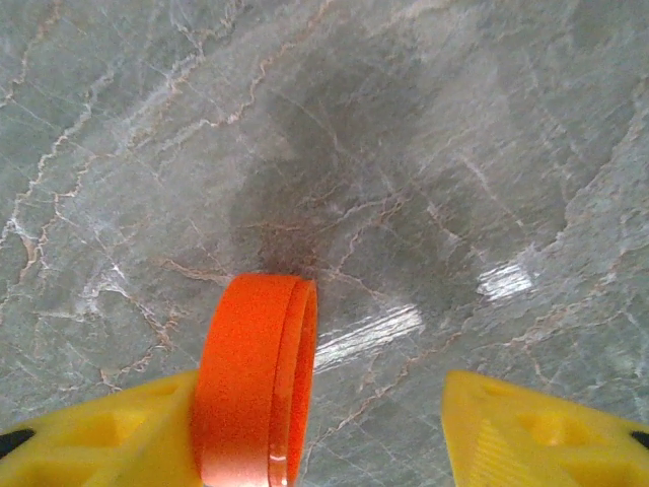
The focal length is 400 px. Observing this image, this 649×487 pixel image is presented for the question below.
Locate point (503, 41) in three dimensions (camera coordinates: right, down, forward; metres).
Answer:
(0.041, -0.047, 0.092)

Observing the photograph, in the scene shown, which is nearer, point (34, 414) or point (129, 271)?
point (129, 271)

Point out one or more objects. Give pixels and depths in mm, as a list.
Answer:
- orange cap (254, 377): 78 mm

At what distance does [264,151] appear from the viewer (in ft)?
0.35

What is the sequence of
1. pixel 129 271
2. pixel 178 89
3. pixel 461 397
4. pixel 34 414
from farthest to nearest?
pixel 34 414, pixel 129 271, pixel 178 89, pixel 461 397

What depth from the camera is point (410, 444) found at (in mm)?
138

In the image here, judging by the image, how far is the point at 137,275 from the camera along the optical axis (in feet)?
0.40

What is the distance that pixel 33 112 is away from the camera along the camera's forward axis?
4.17 inches

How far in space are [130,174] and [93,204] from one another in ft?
0.05

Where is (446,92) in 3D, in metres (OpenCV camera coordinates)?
(0.029, -0.036, 0.097)

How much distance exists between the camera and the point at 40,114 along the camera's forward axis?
0.348 feet

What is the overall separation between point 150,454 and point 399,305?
7.7 cm

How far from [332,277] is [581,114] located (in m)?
0.08

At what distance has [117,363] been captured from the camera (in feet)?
0.44

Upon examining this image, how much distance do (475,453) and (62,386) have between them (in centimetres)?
14.0

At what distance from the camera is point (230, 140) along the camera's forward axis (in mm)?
105

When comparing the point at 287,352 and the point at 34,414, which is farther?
the point at 34,414

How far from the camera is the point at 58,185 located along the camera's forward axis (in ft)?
0.37
